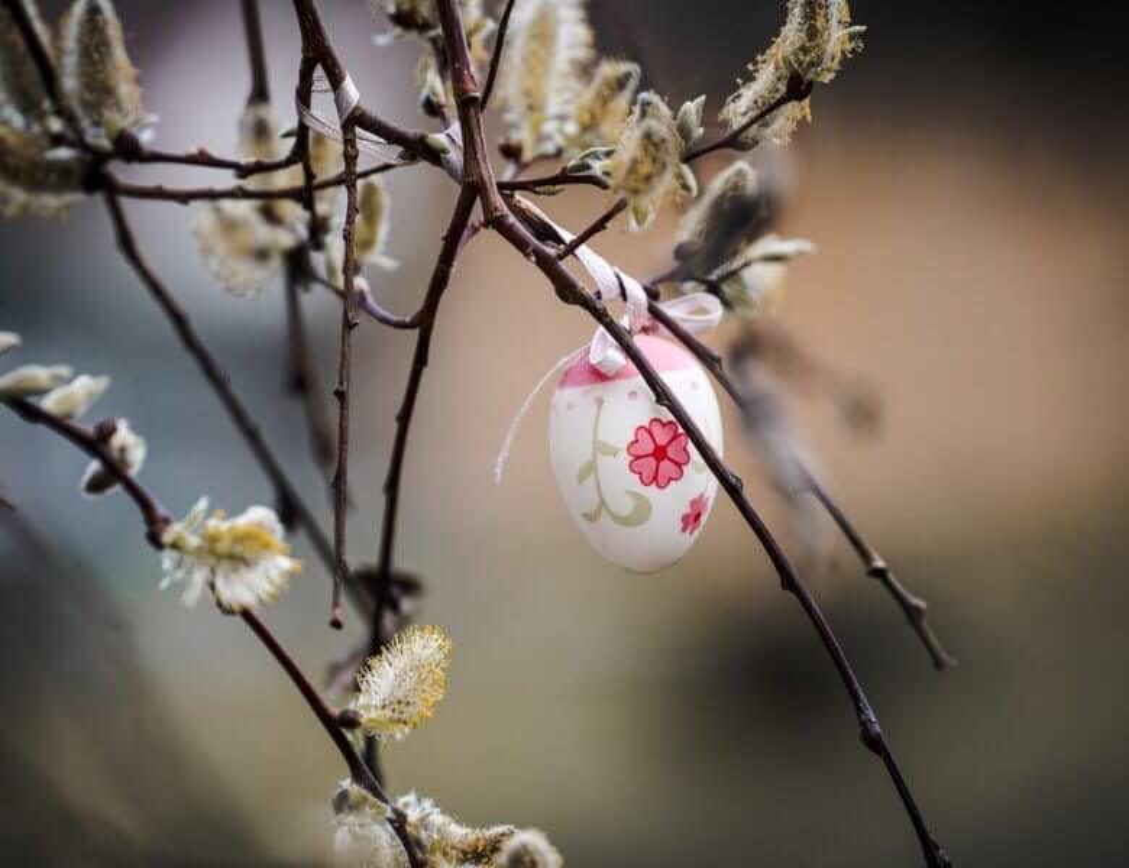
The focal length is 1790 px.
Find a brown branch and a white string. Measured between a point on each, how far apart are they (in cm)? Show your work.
Brown branch: at (406, 420), depth ≈ 45.3 cm
White string: at (526, 411), depth ≈ 49.2 cm
Offset in the image plane ≈ 3.0 cm
Depth offset = 49.2 - 45.3 = 3.9 cm
Straight-line distance = √(offset in the image plane² + depth offset²) = √(3.0² + 3.9²) = 4.9 cm
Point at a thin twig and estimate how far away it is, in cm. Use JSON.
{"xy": [343, 384], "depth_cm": 40.1}
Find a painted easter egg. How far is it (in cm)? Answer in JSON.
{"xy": [636, 456], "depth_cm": 46.5}
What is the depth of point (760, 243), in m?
0.501
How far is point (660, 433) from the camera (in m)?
0.465
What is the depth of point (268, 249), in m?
0.556
